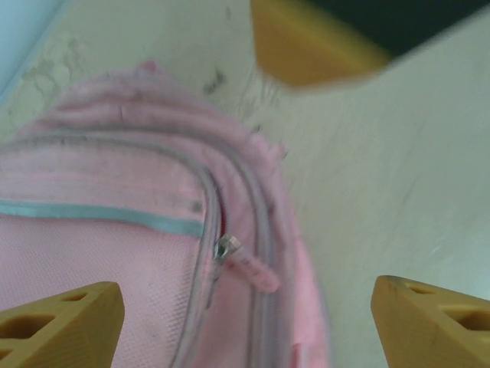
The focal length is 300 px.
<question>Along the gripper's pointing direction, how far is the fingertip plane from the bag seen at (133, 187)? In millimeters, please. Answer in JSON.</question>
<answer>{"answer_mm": 102}</answer>
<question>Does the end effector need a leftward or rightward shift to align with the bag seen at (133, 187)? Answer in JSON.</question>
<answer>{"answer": "left"}</answer>
